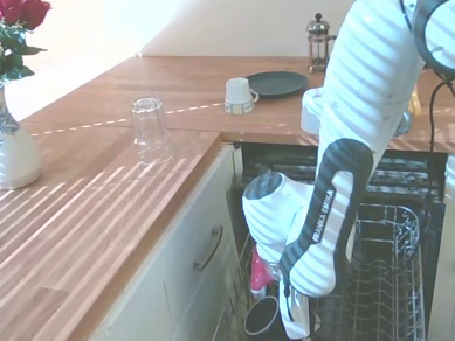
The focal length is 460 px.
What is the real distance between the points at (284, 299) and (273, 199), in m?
0.17
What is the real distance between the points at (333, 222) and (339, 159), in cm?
9.1
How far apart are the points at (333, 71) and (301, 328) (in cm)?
42.6
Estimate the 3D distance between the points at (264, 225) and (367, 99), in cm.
27.0
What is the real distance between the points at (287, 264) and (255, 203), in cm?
12.8
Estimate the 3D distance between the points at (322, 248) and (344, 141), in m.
0.16
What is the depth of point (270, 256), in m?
0.76
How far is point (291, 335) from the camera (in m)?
0.76
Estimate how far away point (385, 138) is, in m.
0.59
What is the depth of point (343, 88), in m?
0.60
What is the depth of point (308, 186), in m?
0.74
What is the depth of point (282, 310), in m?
0.74
